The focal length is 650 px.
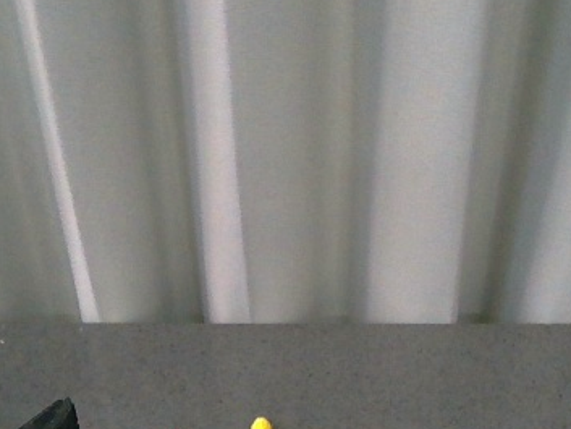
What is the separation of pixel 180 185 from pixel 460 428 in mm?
340

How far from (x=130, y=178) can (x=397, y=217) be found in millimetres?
254

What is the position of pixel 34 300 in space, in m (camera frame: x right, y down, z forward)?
(-0.273, 0.094, 0.694)

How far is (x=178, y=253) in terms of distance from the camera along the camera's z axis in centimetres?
66.7

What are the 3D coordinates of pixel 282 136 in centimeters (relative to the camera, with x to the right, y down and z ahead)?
(-0.3, -6.8, 58.5)

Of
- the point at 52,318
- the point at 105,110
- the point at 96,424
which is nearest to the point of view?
the point at 96,424

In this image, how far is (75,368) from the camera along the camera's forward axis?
0.58 meters

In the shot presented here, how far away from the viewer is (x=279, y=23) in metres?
0.54

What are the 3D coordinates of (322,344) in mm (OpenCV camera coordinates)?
(36, 125, 613)

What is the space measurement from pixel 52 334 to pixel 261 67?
334 millimetres

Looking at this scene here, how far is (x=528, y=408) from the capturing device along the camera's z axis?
0.52 m

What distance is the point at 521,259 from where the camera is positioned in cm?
64.9

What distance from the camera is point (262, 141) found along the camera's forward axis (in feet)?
1.90

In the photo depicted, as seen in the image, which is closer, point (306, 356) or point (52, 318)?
point (306, 356)

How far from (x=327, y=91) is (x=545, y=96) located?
0.19 metres

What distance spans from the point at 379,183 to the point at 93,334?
318 millimetres

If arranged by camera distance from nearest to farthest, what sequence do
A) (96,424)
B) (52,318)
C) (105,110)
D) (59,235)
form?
1. (96,424)
2. (105,110)
3. (59,235)
4. (52,318)

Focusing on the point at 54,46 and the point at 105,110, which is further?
the point at 105,110

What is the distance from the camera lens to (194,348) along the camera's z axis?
2.003ft

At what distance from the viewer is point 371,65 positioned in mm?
567

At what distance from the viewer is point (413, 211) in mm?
605

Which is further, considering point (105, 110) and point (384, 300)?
point (384, 300)

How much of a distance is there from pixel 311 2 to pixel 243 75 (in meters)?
0.08
